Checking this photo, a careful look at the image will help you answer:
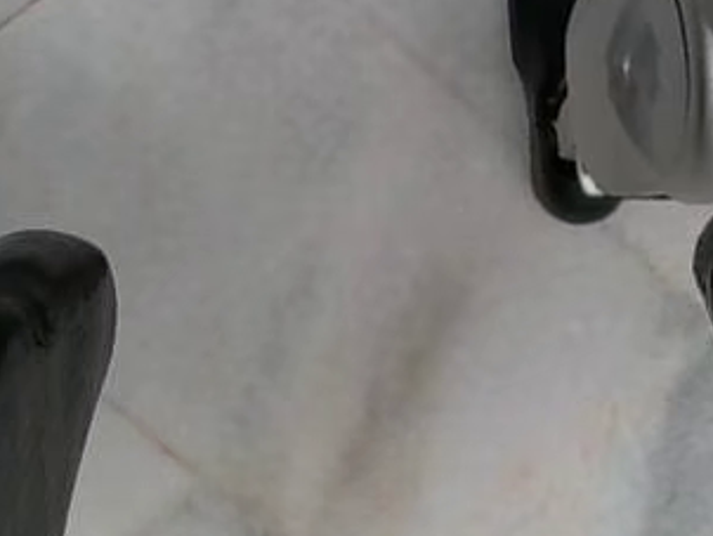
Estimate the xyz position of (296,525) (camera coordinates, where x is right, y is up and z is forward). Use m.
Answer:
(-0.040, -0.173, 0.657)

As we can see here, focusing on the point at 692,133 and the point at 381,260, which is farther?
the point at 381,260

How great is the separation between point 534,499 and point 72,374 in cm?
59.6

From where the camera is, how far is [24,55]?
0.58 m

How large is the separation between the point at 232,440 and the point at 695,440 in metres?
0.30

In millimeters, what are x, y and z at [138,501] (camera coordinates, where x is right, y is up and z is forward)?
(-148, -158, 660)

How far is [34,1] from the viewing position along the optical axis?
572 mm

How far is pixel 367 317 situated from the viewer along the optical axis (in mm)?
620

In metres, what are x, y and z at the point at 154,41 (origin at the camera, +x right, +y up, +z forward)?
(-0.123, 0.139, 0.577)

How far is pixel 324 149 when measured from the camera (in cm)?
59.2

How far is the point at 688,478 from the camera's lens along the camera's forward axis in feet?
2.09

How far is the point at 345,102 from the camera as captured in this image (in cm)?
58.3

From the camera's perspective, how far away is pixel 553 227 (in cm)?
59.8

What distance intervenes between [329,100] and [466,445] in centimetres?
24.3

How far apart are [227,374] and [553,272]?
22.1cm

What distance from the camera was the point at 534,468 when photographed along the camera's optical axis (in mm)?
641

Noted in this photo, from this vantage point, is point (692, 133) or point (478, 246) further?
point (478, 246)

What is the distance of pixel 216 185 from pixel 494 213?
6.91 inches

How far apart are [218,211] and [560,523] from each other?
1.010 feet

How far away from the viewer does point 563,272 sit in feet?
1.99
